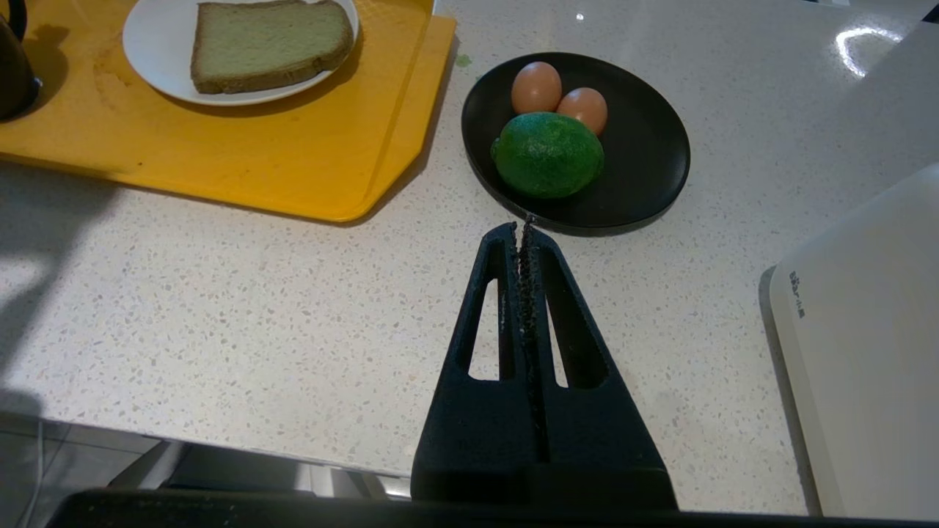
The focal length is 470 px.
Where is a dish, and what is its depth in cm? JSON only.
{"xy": [652, 146], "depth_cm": 42.3}
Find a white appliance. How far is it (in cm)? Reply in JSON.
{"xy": [865, 337], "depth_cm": 26.9}
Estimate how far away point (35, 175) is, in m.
0.36
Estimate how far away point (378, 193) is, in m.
0.36
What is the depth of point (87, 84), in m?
0.40
